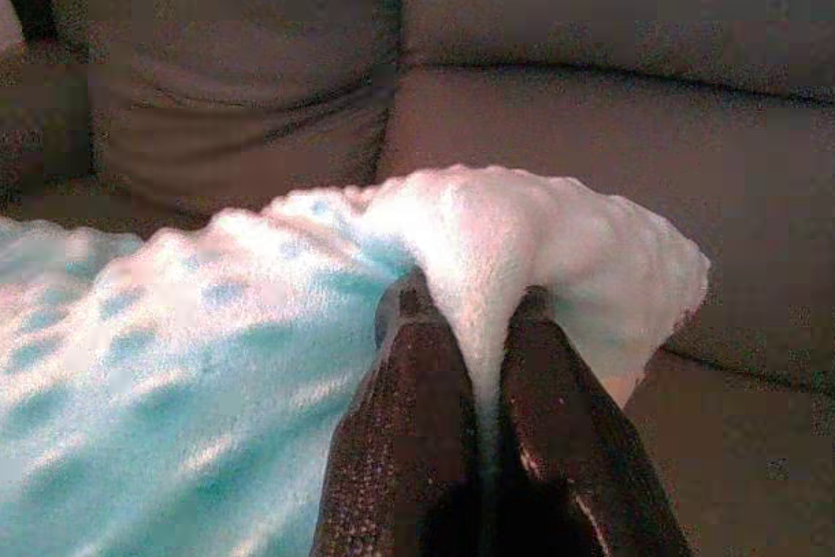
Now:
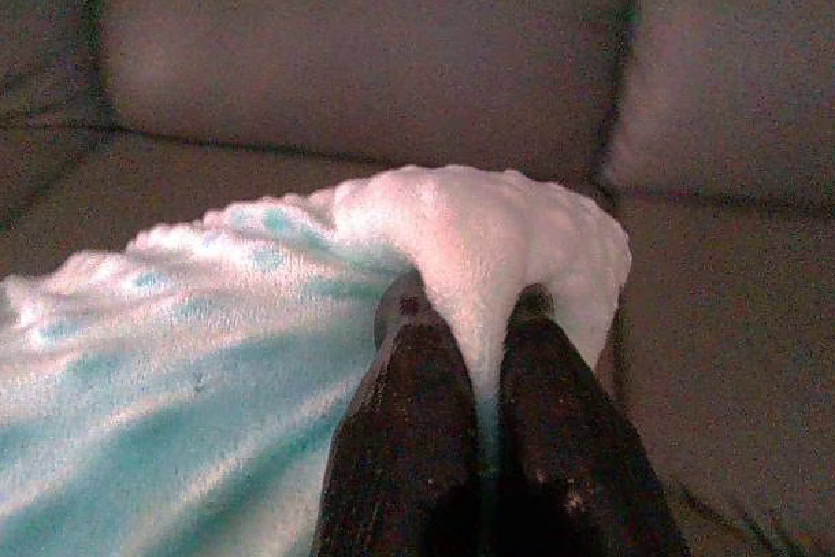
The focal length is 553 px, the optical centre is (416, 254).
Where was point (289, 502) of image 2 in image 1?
moved
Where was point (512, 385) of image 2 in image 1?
on the gripper
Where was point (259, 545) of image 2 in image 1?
moved
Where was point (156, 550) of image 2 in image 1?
moved
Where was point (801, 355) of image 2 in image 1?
out of view
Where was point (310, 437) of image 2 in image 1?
moved
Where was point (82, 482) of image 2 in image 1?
moved
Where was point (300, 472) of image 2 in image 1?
moved
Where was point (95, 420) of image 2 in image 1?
moved
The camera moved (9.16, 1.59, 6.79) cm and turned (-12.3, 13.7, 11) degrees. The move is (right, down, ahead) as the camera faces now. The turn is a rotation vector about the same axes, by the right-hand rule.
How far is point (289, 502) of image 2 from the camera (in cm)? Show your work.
In image 1: it moved, so can't triangulate
Depth: about 7.8 cm
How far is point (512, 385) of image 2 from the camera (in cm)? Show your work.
In image 1: it moves with the camera, so can't triangulate
Depth: about 6.8 cm
